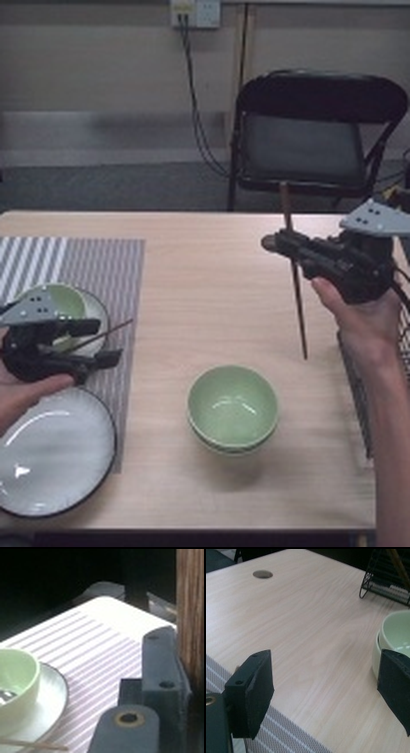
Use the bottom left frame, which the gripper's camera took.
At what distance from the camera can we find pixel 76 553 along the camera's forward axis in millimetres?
1803

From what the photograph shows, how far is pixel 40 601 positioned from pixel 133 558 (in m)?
0.476

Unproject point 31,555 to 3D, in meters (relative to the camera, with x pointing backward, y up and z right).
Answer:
(-1.630, 0.409, -0.291)

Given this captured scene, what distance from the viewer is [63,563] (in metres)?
1.768

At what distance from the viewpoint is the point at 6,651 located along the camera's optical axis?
1.623ft

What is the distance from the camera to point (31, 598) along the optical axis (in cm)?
171.3

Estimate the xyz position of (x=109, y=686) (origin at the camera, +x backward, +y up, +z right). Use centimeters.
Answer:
(-52.2, -4.8, 1.3)

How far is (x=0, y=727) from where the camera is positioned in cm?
42.9

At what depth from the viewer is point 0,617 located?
64.44 inches

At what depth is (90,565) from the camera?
1897mm

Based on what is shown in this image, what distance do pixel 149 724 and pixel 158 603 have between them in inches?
71.81

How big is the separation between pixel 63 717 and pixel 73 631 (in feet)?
0.680

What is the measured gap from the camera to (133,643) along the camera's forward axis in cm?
60.2

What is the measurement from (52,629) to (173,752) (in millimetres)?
600

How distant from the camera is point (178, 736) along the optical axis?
7.9cm

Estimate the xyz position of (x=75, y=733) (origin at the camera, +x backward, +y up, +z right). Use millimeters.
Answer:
(-460, -97, -30)

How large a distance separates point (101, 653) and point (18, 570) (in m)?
1.126
